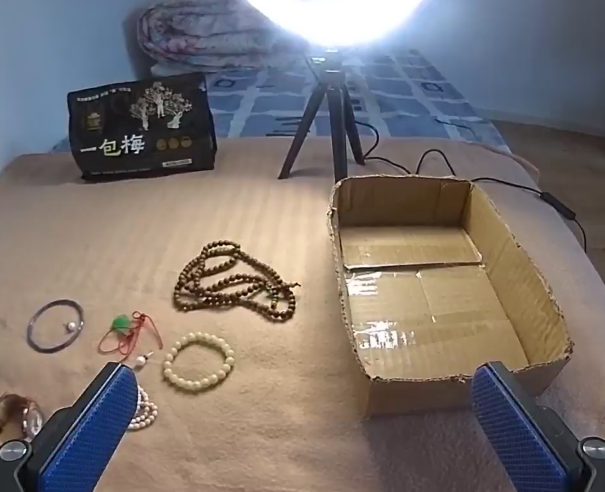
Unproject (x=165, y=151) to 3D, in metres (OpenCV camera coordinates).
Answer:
(-0.212, -0.146, 0.577)

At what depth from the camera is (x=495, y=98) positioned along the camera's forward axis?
64.47 inches

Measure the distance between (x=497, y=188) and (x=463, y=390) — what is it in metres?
0.40

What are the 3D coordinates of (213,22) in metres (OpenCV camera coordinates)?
(-0.274, -0.689, 1.066)

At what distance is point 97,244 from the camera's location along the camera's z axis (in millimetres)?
461

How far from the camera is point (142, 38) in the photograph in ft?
3.48

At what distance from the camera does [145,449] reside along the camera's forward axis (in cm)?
25.8

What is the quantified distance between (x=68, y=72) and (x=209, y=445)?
37.93 inches

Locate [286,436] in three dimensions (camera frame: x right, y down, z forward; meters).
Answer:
(-0.012, 0.141, 0.271)

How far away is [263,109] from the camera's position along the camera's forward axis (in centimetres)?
85.3

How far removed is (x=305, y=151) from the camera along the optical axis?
0.64 metres

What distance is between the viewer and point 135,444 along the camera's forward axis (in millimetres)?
261

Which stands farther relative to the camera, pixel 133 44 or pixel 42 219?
pixel 133 44

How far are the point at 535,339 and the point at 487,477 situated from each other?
0.13m

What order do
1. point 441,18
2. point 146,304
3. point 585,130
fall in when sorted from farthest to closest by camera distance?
point 585,130 → point 441,18 → point 146,304

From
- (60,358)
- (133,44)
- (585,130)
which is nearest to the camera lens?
(60,358)

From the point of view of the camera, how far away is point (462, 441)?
0.841 ft

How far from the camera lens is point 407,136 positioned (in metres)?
0.71

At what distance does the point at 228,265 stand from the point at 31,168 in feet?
1.76

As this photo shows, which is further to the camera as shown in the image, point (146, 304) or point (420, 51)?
point (420, 51)

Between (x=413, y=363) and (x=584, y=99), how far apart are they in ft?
6.56

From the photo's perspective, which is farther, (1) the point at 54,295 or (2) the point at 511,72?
(2) the point at 511,72

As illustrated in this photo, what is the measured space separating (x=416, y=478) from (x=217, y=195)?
431 millimetres
